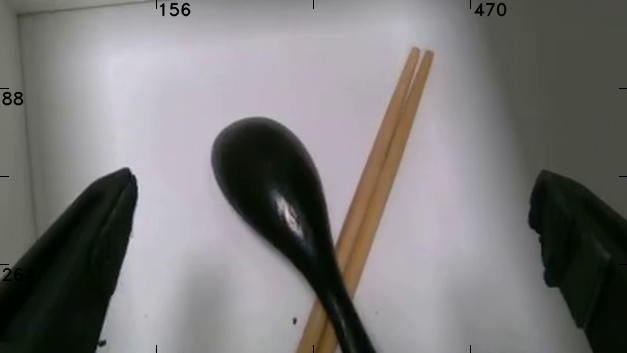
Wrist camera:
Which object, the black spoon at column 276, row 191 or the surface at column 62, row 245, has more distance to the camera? The black spoon at column 276, row 191.
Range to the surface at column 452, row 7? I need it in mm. 238 mm.
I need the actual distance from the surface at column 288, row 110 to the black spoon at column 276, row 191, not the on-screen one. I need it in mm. 41 mm.
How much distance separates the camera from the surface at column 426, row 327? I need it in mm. 198 mm.
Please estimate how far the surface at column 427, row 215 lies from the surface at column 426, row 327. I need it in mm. 45 mm.
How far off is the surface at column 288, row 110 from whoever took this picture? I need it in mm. 215 mm.
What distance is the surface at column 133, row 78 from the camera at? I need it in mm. 211 mm.
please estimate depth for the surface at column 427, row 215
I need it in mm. 211 mm.
